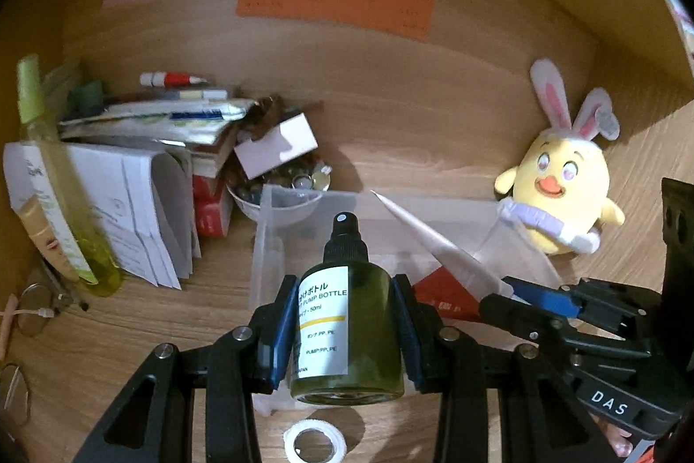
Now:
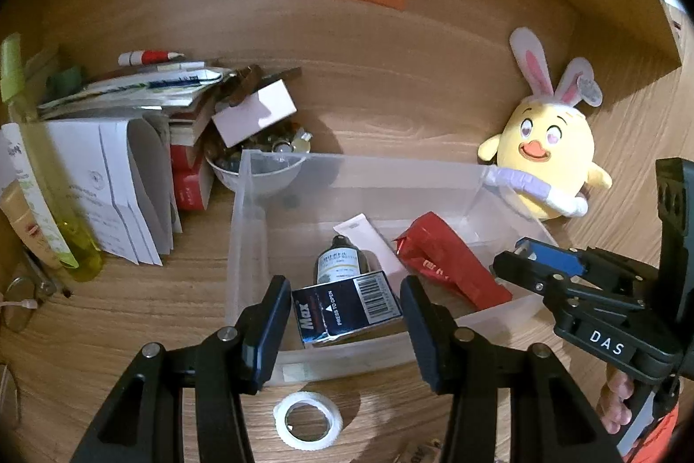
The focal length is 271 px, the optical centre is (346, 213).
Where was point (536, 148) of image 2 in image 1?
[552, 184]
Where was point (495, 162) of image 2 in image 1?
[511, 194]
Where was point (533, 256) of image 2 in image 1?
moved
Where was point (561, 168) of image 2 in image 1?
[575, 204]
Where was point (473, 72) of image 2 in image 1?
[493, 104]
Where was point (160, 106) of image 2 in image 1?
[182, 142]
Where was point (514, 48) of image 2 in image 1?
[534, 81]
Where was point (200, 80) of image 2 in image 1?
[223, 114]
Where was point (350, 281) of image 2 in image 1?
moved
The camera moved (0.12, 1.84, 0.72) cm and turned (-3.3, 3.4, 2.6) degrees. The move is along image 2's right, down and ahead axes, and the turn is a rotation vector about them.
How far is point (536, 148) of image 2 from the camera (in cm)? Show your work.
Same point in image 1: (552, 184)
Lens distortion: too large to triangulate
Estimated depth: about 28.4 cm
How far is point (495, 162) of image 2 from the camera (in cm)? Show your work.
Same point in image 1: (511, 194)
Lens distortion: too large to triangulate
Estimated depth: about 38.9 cm
